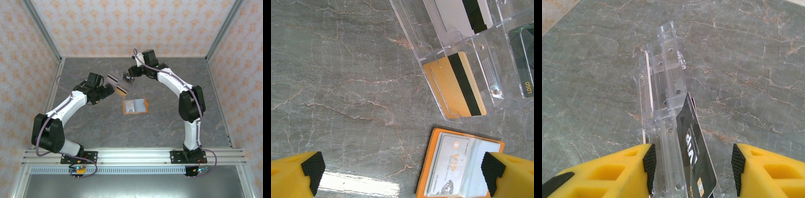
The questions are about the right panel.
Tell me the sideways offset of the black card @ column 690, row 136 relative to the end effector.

Taken left-right from the claw, the black card @ column 690, row 136 is located 0.003 metres to the left.

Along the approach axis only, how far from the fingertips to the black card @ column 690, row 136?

For the fingertips to be even with the black card @ column 690, row 136, the arm must advance 0.061 metres.

